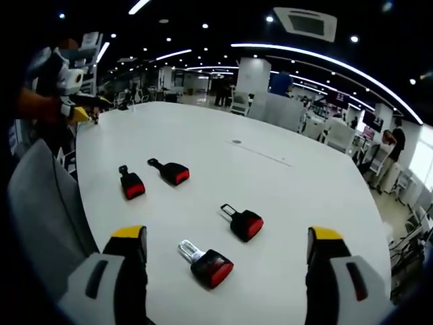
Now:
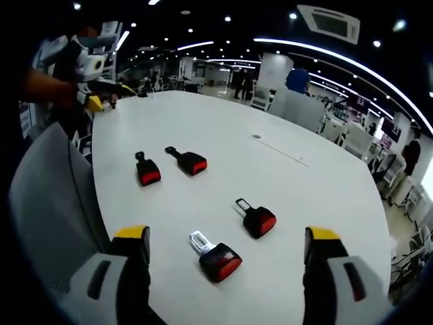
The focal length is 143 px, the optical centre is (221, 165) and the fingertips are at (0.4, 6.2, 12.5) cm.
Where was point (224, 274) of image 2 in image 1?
[217, 280]
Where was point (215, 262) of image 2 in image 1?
[206, 269]
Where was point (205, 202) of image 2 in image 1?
[190, 211]
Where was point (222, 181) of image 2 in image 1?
[206, 189]
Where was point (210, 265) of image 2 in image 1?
[201, 272]
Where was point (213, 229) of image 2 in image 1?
[201, 236]
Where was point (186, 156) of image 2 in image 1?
[168, 166]
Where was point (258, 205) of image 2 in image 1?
[244, 209]
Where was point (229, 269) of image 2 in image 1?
[221, 275]
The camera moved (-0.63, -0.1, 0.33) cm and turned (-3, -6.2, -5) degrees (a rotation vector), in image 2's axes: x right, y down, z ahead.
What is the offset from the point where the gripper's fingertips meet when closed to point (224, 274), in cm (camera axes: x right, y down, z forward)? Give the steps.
In image 1: (217, 280)
Lens distortion: too large to triangulate
Estimated depth ≈ 15.1 cm
Right of the camera ≈ 0.4 cm
Down from the camera ≈ 14.6 cm
From the fingertips = (right, down, depth) - fingertips = (0.4, 14.6, 15.1) - (0.4, 6.2, 12.5) = (0.0, 8.4, 2.6) cm
Between the fingers? no
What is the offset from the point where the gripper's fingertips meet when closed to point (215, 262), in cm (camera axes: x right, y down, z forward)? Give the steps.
In image 1: (206, 269)
Lens distortion: too large to triangulate
Estimated depth ≈ 16.0 cm
Right of the camera ≈ -0.8 cm
Down from the camera ≈ 13.0 cm
From the fingertips = (right, down, depth) - fingertips = (-0.8, 13.0, 16.0) - (0.4, 6.2, 12.5) = (-1.2, 6.8, 3.5) cm
Between the fingers? no
